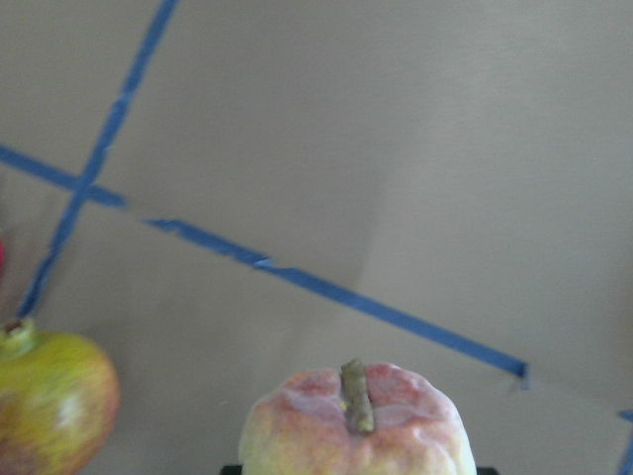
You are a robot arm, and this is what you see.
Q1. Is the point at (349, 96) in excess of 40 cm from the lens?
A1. No.

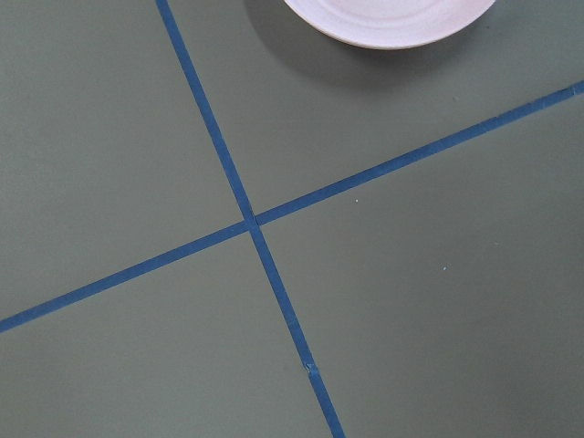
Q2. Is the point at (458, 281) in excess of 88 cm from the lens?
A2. No.

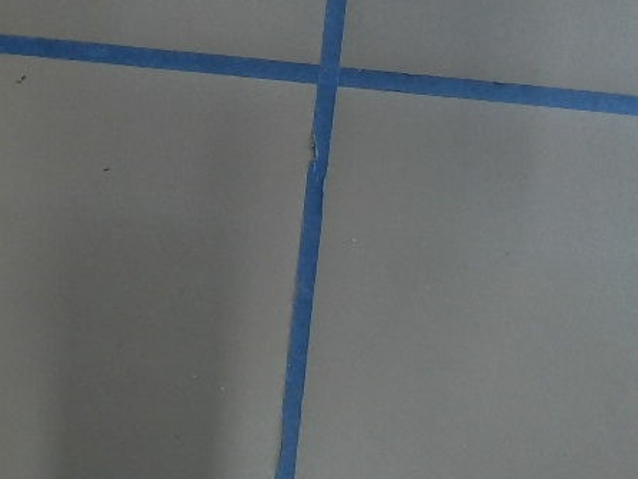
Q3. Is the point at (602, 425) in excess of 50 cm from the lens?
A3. No.

